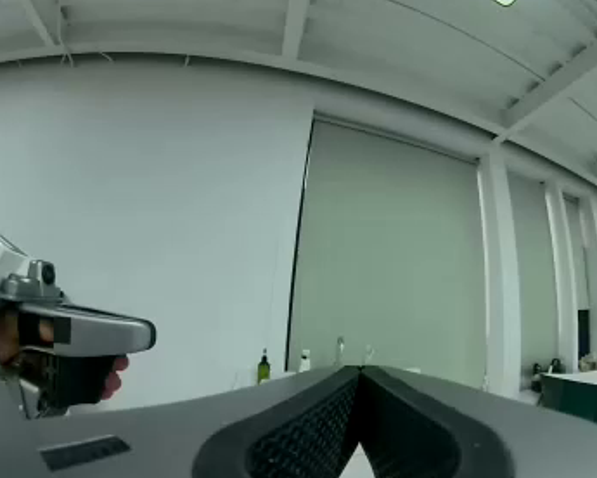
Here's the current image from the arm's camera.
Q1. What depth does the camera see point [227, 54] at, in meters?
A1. Roughly 1.668 m.

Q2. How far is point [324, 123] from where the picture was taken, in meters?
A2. 1.987 m or so.

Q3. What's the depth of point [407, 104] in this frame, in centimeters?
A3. About 191.7 cm.

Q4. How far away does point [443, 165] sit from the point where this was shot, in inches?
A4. It's about 80.1 in away.

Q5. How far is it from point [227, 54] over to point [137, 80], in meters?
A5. Roughly 0.720 m in a straight line.

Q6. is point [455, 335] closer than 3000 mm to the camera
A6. Yes.

